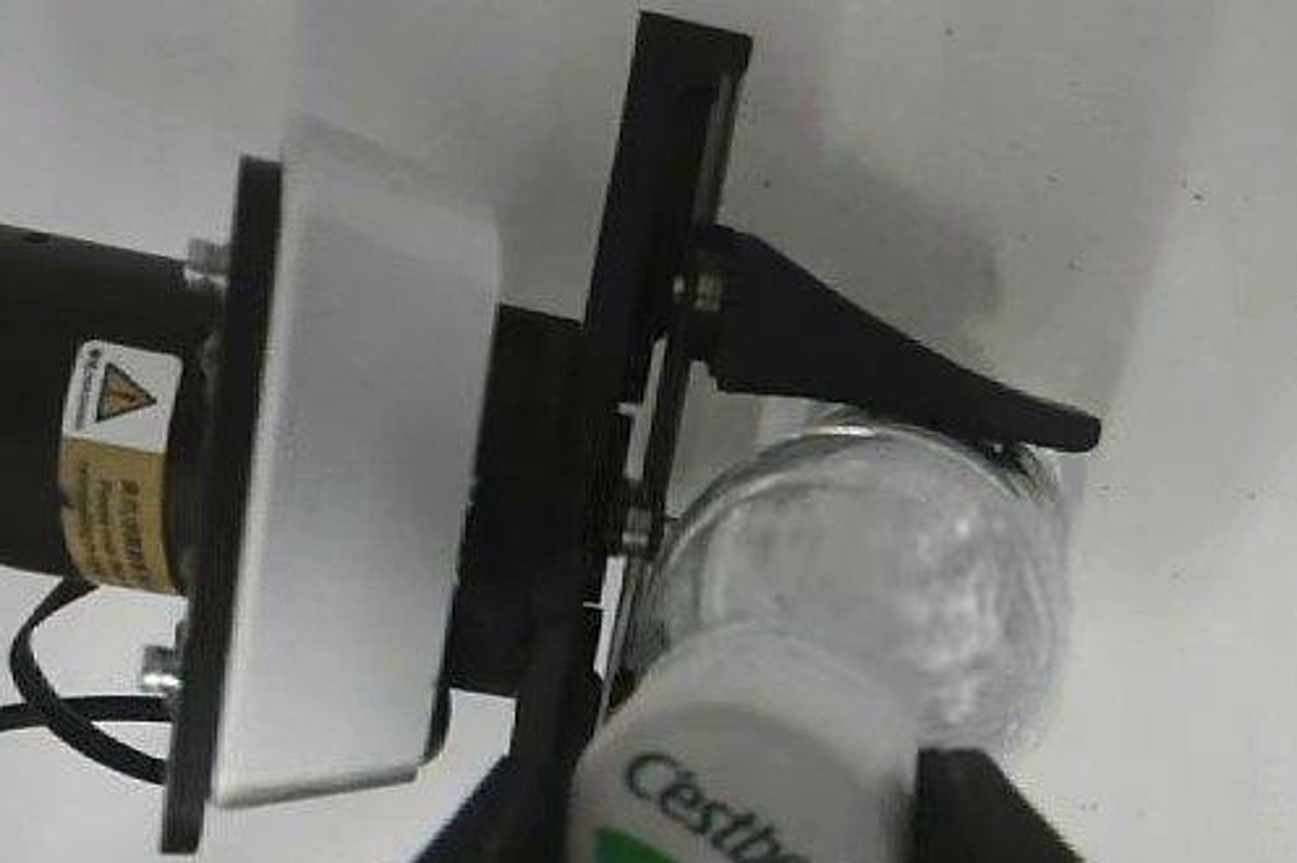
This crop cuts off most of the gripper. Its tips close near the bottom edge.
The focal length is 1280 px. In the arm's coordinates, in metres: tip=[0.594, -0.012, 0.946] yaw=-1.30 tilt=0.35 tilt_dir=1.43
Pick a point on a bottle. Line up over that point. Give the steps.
Bottle: pixel (851, 608)
Where the gripper would land: (745, 849)
Offset right in the image: about -0.002 m
Offset up in the image: about 0.008 m
Image right, in the arm's axes = (cos(yaw), sin(yaw)) = (cos(-1.30), sin(-1.30)) = (0.267, -0.964)
Image up, in the arm's axes = (-sin(yaw), cos(yaw)) = (0.964, 0.267)
Move = offset right * image right + offset up * image up = -0.002 * (0.267, -0.964) + 0.008 * (0.964, 0.267) = (0.007, 0.004) m
New position = tip + move = (0.594, -0.012) + (0.007, 0.004) = (0.601, -0.008) m
Distance to move = sqrt(0.007^2 + 0.004^2) = 0.008 m
Lined up before the move (within 0.02 m)? 0.008 < 0.02, so yes
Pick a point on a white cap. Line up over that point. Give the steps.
White cap: pixel (741, 798)
Where the gripper would land: (745, 849)
Offset right in the image: about 0.003 m
Offset up in the image: about 0.011 m
Image right, in the arm's axes = (cos(yaw), sin(yaw)) = (cos(-1.30), sin(-1.30)) = (0.267, -0.964)
Image up, in the arm's axes = (-sin(yaw), cos(yaw)) = (0.964, 0.267)
Move = offset right * image right + offset up * image up = 0.003 * (0.267, -0.964) + 0.011 * (0.964, 0.267) = (0.011, 0.000) m
New position = tip + move = (0.594, -0.012) + (0.011, 0.000) = (0.605, -0.012) m
Distance to move = sqrt(0.011^2 + 0.000^2) = 0.011 m
Lined up before the move (within 0.02 m)? 0.011 < 0.02, so yes
